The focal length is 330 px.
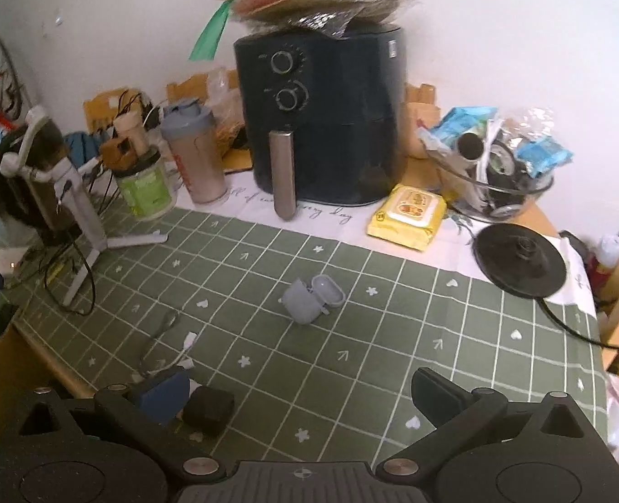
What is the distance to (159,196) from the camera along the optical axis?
581 millimetres

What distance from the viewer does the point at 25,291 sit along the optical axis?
48.7cm

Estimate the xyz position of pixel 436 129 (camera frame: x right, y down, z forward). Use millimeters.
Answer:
(183, -180, 449)

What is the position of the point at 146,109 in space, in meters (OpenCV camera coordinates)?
(-0.476, -0.433, 0.871)

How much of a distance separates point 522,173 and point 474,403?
1.453ft

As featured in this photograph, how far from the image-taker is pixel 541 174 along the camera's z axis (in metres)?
0.390

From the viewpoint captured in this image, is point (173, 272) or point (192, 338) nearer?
point (192, 338)

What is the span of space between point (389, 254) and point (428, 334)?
0.138 m

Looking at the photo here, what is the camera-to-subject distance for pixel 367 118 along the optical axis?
0.451 m

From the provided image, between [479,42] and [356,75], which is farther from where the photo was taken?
[479,42]

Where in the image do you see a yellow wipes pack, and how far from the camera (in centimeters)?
(407, 216), 46.5 centimeters

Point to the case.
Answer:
[309,303]

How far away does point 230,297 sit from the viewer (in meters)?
0.432

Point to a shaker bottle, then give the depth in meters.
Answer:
[196,153], 0.520 meters

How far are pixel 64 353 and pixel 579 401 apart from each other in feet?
2.191

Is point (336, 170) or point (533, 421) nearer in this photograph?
point (533, 421)

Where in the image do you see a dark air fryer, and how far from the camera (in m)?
(323,121), 0.451 m

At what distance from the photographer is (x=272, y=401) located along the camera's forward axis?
320 mm

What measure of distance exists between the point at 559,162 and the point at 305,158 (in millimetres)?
381

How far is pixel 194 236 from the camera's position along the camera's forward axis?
1.766ft

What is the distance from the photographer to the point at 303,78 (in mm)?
417
